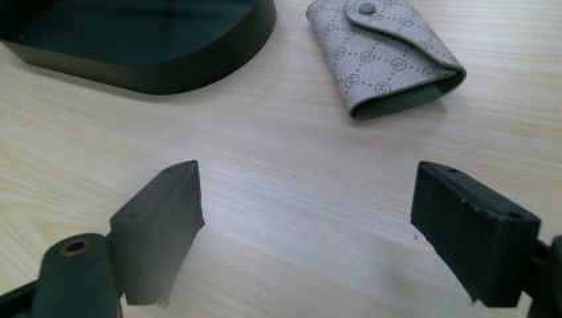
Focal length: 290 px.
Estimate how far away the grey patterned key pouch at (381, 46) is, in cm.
16.1
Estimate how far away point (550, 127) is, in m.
0.148
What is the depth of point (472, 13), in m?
0.200
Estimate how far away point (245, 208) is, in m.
0.156
